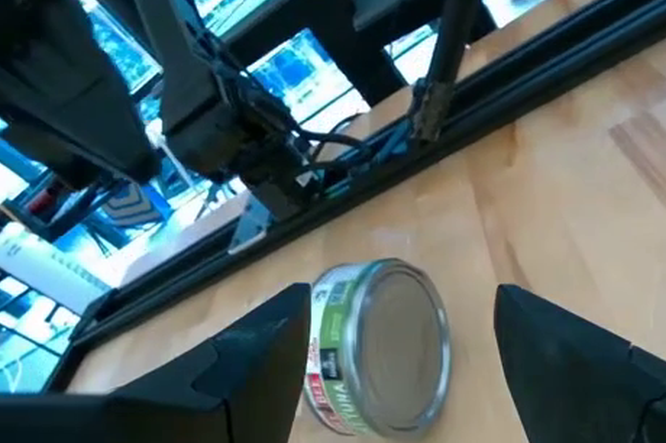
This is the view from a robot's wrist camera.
the can depth along approach from the jaw tips ... 8.0 cm
hand-cam up/down offset from the tool axis to the can ... Down by 6.8 cm
